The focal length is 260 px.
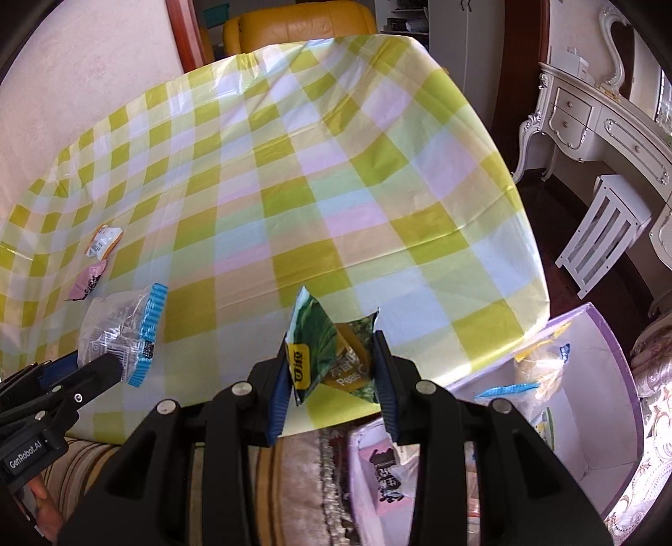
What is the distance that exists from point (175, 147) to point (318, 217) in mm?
380

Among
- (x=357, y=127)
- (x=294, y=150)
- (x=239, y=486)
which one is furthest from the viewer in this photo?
(x=294, y=150)

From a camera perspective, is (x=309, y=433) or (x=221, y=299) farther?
(x=221, y=299)

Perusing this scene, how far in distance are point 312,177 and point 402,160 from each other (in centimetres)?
10.5

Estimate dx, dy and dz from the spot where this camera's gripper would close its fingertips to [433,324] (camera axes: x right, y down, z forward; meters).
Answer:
(0.070, -0.002, 0.045)

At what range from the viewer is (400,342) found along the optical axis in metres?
0.170

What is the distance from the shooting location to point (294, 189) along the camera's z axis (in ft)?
0.921

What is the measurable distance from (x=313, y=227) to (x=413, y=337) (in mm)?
136

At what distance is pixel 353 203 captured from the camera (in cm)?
25.5

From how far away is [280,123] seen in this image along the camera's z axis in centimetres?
35.5

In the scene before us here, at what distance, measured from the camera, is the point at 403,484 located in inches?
7.58

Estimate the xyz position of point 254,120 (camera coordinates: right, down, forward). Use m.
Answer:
(-0.142, -0.277, 0.382)

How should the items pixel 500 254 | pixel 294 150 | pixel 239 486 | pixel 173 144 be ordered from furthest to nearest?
pixel 173 144, pixel 294 150, pixel 500 254, pixel 239 486

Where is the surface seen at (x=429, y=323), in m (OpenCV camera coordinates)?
(0.068, 0.034, 0.175)

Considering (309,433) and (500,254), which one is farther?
(500,254)

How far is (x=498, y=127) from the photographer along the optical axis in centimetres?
113.4

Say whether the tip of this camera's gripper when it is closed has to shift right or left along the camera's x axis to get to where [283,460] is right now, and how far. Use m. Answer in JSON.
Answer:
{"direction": "left", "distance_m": 0.035}

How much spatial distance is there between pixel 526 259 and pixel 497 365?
12.3 centimetres

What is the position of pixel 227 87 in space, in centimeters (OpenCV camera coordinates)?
(-22.6, -40.1, 40.5)

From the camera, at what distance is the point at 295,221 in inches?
9.79

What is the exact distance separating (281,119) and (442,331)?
386 mm

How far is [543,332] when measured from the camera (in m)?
0.193

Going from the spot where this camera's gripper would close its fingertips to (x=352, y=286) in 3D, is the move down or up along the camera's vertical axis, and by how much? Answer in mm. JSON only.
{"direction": "up", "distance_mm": 29}

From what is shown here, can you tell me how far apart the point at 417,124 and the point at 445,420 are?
0.895 feet

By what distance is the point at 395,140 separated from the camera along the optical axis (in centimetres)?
25.7

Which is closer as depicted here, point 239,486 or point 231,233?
point 239,486

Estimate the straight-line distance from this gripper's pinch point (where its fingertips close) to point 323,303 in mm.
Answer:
67
